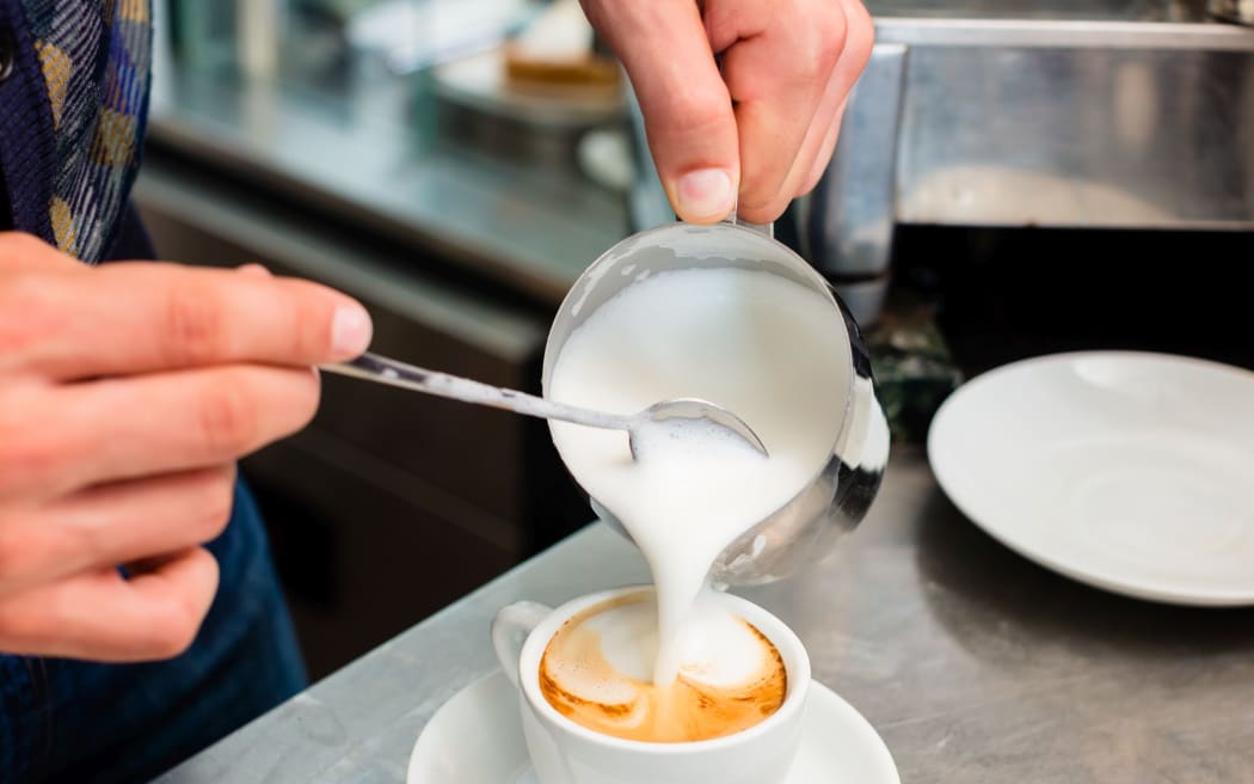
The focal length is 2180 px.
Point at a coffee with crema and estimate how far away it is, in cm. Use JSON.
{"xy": [629, 691], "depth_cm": 67.6}
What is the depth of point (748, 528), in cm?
69.6
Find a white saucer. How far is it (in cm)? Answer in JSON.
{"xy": [502, 747], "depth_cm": 70.2}
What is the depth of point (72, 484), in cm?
54.3
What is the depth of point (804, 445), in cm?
70.9
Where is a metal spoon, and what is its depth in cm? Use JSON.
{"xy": [541, 406], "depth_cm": 63.4}
